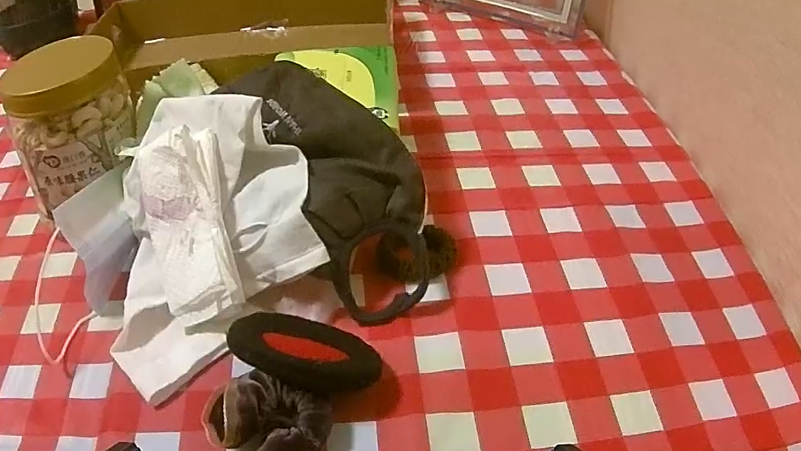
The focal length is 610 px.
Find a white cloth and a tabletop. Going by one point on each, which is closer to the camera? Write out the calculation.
White cloth: at (217, 222), depth ≈ 35.2 cm
Tabletop: at (591, 197), depth ≈ 44.2 cm
Depths: 35.2 < 44.2
Closer: white cloth
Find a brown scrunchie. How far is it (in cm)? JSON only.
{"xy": [276, 422], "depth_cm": 30.2}
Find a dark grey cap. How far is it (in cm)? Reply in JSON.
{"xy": [347, 149], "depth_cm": 36.7}
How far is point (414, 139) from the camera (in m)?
0.50
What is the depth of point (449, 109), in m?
0.53
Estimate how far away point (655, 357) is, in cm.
34.0
